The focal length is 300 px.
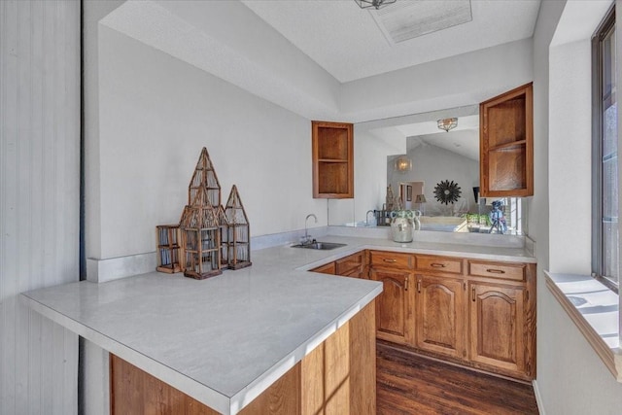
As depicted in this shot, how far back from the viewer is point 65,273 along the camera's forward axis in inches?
58.5

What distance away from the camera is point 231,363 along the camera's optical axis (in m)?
0.76

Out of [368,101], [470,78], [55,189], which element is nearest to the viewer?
[55,189]

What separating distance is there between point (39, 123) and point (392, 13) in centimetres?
208

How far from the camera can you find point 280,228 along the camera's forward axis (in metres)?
2.78

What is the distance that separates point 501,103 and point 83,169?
2994mm

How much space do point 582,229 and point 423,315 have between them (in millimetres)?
1392

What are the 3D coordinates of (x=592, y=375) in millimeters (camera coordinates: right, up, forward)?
(954, -570, 1008)

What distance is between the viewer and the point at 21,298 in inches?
51.5

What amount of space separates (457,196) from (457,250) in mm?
669

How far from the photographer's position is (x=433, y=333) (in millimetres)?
2492

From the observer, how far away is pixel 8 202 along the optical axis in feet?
4.25

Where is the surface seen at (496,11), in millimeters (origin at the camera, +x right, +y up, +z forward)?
(1201, 1274, 1929)

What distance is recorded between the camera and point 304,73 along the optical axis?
2.45 m

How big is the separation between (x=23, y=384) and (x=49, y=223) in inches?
28.1

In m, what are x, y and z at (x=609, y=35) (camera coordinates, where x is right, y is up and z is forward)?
(1.32, 0.76, 1.31)

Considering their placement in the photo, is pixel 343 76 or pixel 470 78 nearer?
pixel 470 78

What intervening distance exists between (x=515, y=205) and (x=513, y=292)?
0.83 meters

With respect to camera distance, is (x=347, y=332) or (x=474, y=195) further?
(x=474, y=195)

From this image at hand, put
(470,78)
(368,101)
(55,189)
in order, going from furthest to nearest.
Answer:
(368,101) → (470,78) → (55,189)

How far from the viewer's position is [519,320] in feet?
7.08

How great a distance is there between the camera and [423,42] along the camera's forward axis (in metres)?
2.29

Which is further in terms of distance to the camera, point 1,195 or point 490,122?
point 490,122
